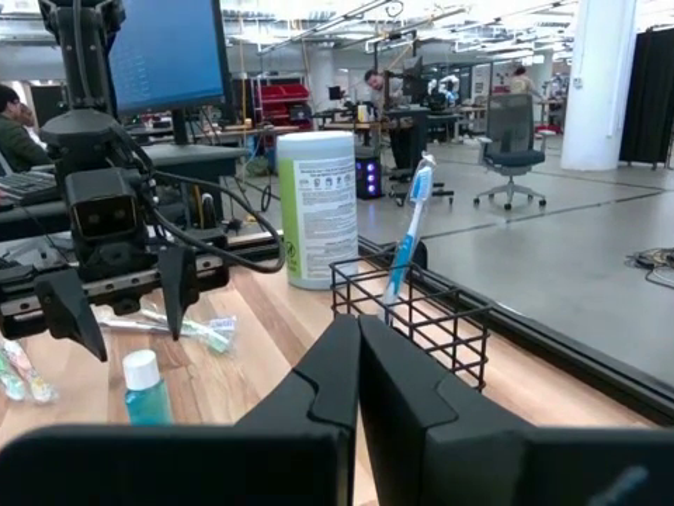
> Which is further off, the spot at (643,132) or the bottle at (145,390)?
the spot at (643,132)
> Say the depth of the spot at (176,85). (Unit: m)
1.090 metres
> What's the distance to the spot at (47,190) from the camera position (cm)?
101.9 centimetres
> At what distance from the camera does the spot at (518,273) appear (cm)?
290.0 centimetres
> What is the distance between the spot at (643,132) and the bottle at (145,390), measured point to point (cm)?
616.2 centimetres
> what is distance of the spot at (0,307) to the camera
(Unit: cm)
32.8 centimetres
